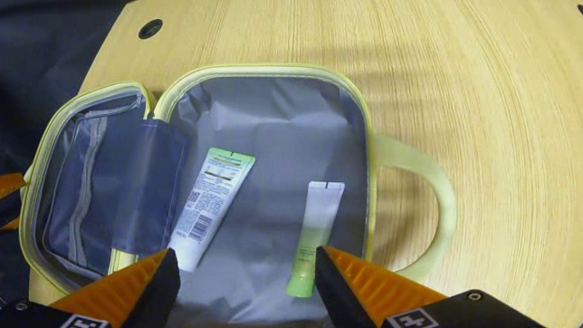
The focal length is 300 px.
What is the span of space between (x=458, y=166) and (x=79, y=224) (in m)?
0.45

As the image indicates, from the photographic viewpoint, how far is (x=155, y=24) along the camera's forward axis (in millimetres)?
430

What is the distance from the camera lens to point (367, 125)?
225 mm

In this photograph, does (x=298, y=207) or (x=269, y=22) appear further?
(x=269, y=22)

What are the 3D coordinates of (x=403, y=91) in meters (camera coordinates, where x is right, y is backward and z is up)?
(0.128, -0.299, 0.086)

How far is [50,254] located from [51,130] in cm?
20.0

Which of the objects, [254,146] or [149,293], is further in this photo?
[254,146]

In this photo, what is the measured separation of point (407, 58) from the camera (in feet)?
1.01

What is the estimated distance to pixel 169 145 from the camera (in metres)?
0.29

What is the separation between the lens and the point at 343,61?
12.83 inches

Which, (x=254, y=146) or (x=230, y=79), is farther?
(x=254, y=146)

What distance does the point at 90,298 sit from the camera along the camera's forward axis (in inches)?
3.40

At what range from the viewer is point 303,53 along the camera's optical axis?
13.43 inches

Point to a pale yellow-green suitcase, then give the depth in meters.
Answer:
(265, 69), 0.260 meters

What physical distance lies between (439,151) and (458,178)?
0.04m

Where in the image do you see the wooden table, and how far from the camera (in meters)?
[472, 69], 0.285 meters

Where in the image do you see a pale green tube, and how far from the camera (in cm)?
[316, 236], 25.5 cm

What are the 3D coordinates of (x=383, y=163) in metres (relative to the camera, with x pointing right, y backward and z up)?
(0.080, -0.245, -0.001)

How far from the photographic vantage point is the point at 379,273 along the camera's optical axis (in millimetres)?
126

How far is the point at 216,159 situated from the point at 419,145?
0.711 feet
